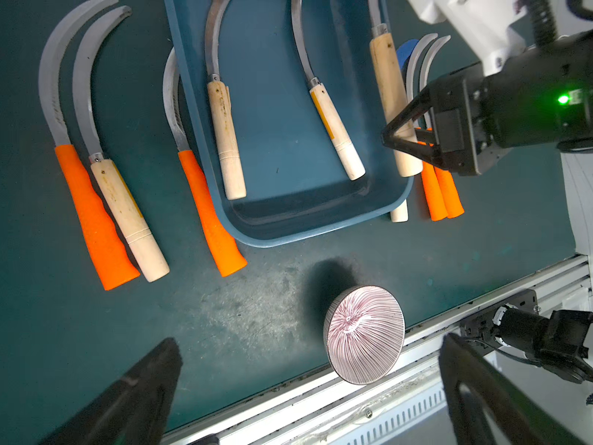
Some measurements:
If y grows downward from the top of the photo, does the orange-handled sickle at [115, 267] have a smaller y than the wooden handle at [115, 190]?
no
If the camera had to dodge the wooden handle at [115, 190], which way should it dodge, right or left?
right
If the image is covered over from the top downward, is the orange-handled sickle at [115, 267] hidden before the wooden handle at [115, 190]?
no
